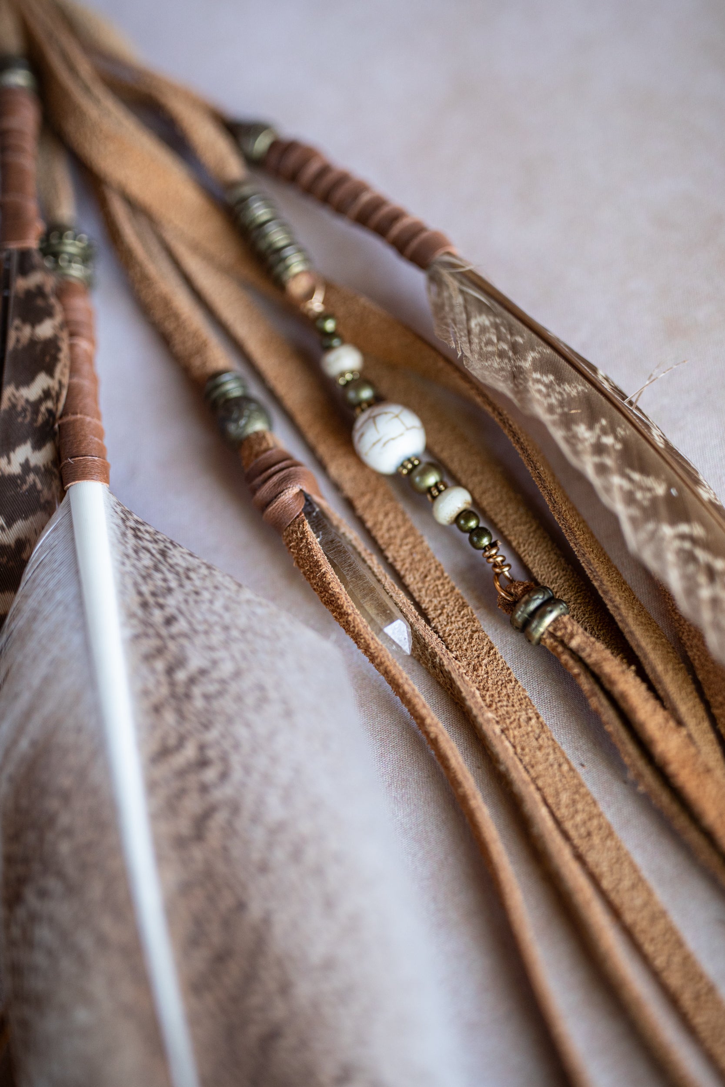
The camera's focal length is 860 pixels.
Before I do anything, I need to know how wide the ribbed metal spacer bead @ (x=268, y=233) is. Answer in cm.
0.6 cm
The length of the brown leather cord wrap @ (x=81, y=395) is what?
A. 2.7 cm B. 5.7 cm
A
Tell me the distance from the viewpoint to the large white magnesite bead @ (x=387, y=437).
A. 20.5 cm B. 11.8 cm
B
